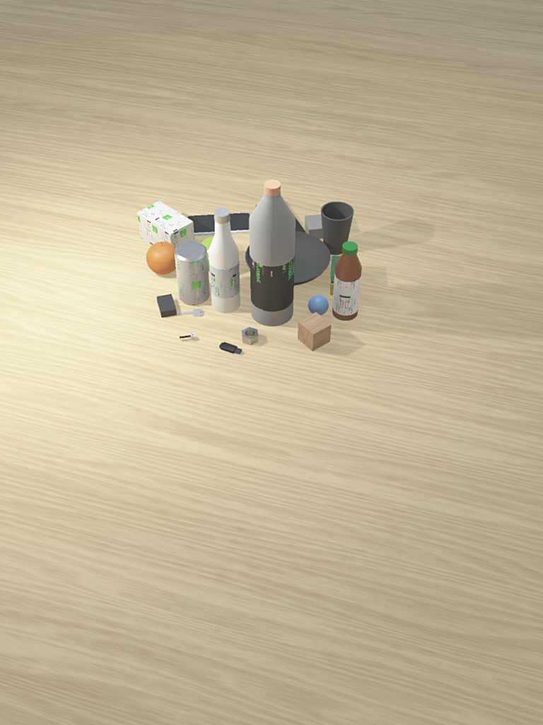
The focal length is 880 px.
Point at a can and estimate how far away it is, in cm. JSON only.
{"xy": [192, 272], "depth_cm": 177.0}
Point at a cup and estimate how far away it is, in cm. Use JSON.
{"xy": [336, 225], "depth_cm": 188.9}
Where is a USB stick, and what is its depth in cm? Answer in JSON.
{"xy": [230, 347], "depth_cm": 173.2}
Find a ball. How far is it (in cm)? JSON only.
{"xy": [318, 304], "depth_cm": 178.2}
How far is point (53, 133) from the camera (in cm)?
233.0
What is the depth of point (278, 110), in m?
2.418
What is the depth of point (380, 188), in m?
2.146
